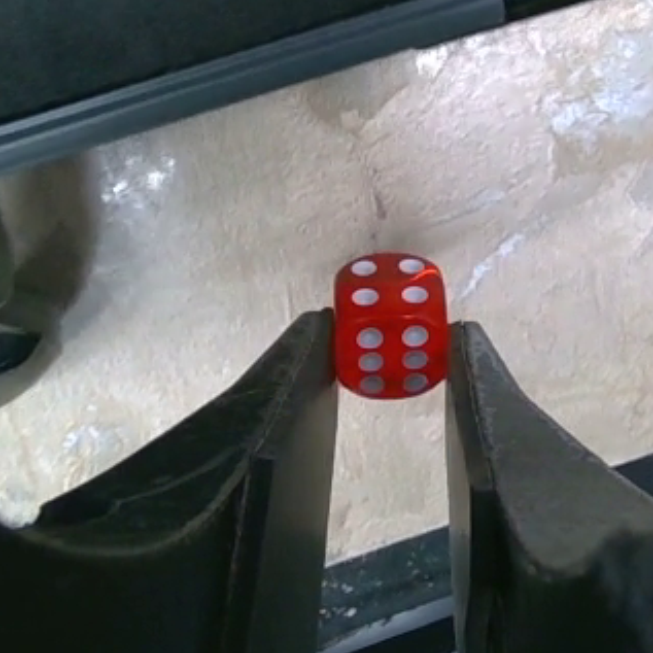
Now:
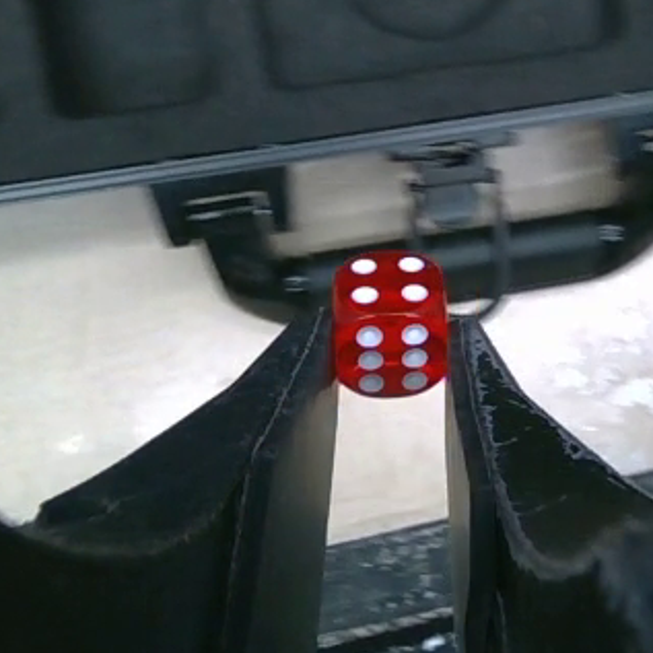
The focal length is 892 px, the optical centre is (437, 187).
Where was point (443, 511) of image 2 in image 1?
on the gripper
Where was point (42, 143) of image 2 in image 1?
out of view
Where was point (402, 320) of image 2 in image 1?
on the gripper
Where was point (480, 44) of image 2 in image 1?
out of view
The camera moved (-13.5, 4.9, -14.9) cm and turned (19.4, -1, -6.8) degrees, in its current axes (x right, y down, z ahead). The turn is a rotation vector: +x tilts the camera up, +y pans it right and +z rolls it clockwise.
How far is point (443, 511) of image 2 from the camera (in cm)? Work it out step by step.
Match in image 1: it moves with the camera, so can't triangulate
Depth ≈ 3.4 cm
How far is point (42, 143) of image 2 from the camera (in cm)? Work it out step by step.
Match in image 1: out of view, so can't triangulate
Depth ≈ 21.7 cm
